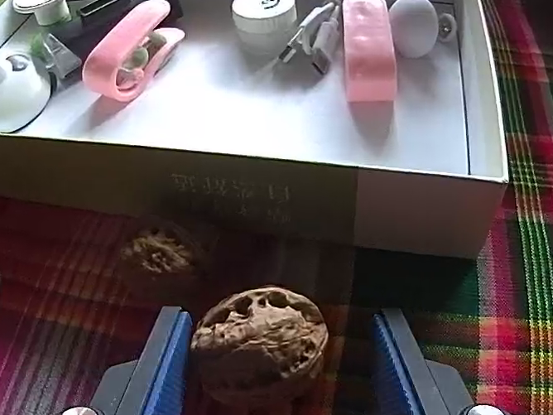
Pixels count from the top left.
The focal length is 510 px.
What's the actual width across the walnut at (259, 345) (cm)?
approximately 3.1 cm
how far away is the walnut at (259, 345) from the camera in this shot
Report lengths in cm.
approximately 10.5 cm
